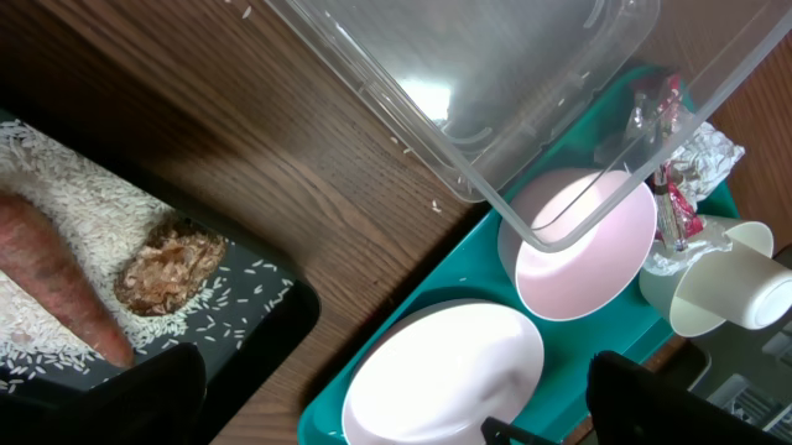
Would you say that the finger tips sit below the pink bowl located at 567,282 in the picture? Yes
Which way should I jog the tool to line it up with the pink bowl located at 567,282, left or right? right
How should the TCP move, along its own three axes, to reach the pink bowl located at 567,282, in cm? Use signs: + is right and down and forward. +14.1, +11.7, +20.6
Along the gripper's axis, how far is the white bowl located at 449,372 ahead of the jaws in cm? 19.3
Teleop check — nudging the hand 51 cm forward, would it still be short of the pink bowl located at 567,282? No
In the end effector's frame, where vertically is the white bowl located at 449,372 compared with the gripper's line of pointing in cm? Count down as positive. +20.5
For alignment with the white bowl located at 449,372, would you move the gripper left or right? right
